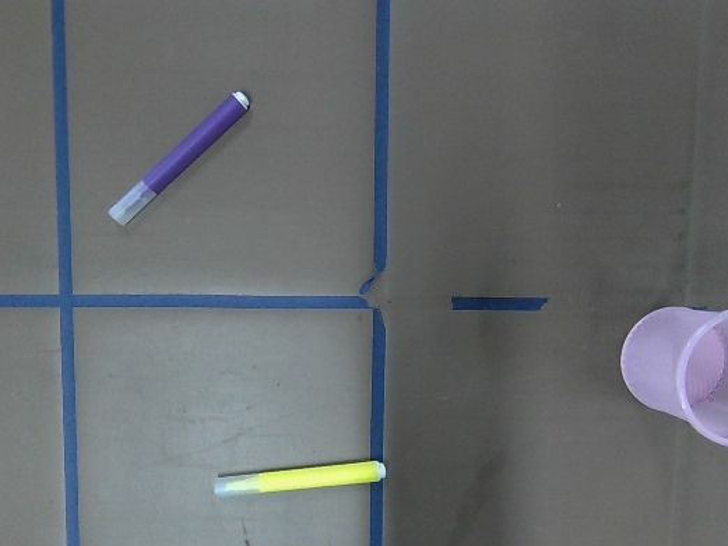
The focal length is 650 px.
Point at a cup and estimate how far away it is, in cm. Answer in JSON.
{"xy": [725, 370], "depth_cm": 49.5}
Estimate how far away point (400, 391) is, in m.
0.50
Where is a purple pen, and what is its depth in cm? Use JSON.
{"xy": [235, 105], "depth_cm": 47.4}
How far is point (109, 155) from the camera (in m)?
0.49
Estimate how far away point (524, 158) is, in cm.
49.0
